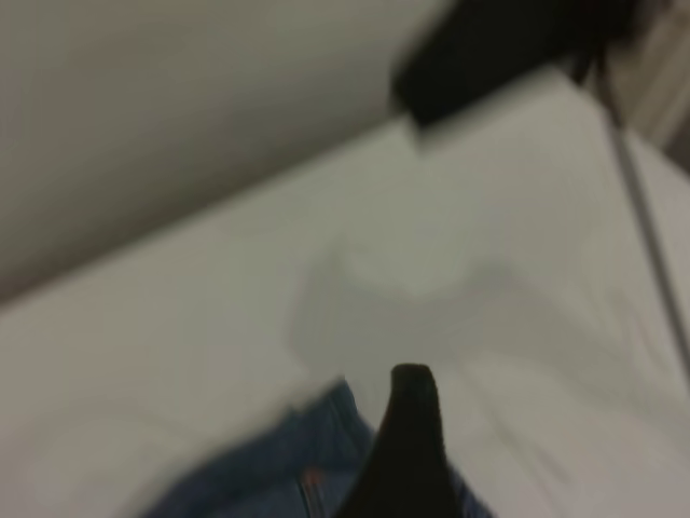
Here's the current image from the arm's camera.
How far into the scene is the surface at x=477, y=317, counting from the camera? Use a full sentence.
Answer: The image puts the surface at x=477, y=317 at a depth of 0.547 m.
How far into the scene is the surface at x=5, y=290, counting from the camera? Use a full sentence.
Answer: The image puts the surface at x=5, y=290 at a depth of 0.538 m.
How far into the scene is the surface at x=654, y=251, counting from the camera? Use a full sentence.
Answer: The image puts the surface at x=654, y=251 at a depth of 0.625 m.
How far into the scene is the surface at x=175, y=455, counting from the camera? Use a full sentence.
Answer: The image puts the surface at x=175, y=455 at a depth of 0.435 m.
How far into the scene is the surface at x=672, y=40, counting from the camera? Use a full sentence.
Answer: The image puts the surface at x=672, y=40 at a depth of 1.060 m.
How far into the scene is the surface at x=484, y=190, counting from the camera? Use a full sentence.
Answer: The image puts the surface at x=484, y=190 at a depth of 0.640 m.
Tell me how far into the scene the surface at x=551, y=406 sits, measured from the camera. Use a full sentence.
Answer: The surface at x=551, y=406 is at a depth of 0.509 m.
Tell me the distance between the surface at x=672, y=40 and the surface at x=175, y=455. Use a full sentence.
Answer: The real-world distance between the surface at x=672, y=40 and the surface at x=175, y=455 is approximately 1.007 m.
